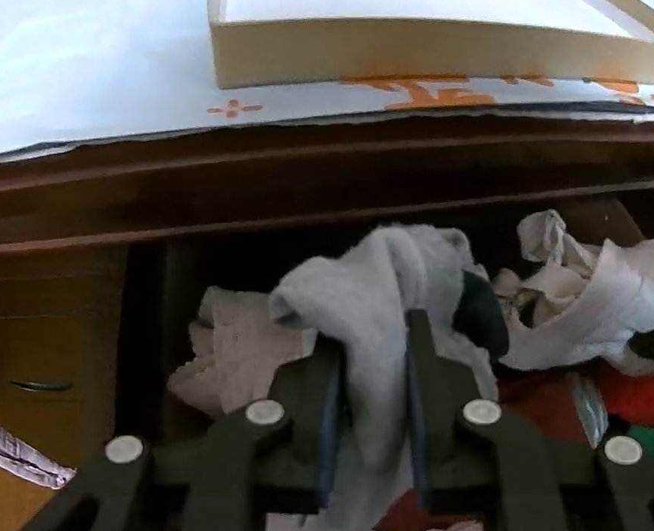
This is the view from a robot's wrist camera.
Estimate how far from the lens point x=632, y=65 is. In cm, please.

20.2 centimeters.

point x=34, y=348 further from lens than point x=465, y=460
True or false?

True.

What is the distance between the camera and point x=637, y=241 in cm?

33.9 centimeters.

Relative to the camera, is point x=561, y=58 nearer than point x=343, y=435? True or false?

False.

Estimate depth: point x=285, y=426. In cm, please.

8.0 centimeters.

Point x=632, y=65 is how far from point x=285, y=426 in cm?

26.0 centimeters.

